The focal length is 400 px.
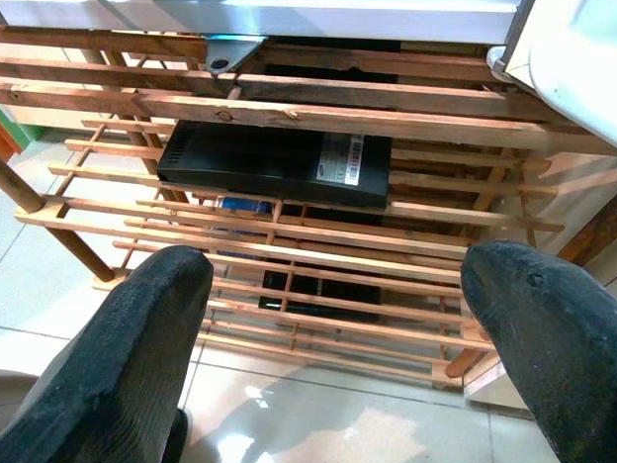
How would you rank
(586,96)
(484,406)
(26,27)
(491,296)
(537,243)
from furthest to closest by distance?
(484,406) > (537,243) > (26,27) > (586,96) > (491,296)

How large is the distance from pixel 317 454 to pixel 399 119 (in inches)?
26.86

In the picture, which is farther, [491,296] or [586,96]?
[586,96]

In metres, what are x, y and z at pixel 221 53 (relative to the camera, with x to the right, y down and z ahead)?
(-0.063, -0.129, 0.285)

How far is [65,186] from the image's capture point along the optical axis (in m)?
0.549

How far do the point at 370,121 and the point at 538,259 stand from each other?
0.198 metres

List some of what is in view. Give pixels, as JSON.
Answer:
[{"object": "wooden rack", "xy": [315, 240]}]

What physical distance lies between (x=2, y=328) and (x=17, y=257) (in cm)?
16.9

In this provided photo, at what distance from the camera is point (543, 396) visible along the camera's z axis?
75mm

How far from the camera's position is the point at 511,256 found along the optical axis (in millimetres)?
83

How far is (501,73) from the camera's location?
24.5 cm

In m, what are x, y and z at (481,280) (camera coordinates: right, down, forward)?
(0.041, 0.012, 0.094)

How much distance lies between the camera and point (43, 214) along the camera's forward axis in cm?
54.0

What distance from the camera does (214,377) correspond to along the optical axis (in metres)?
0.806

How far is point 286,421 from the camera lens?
2.507ft

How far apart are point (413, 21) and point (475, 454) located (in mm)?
740

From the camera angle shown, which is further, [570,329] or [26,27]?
[26,27]

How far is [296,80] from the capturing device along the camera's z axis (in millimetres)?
279
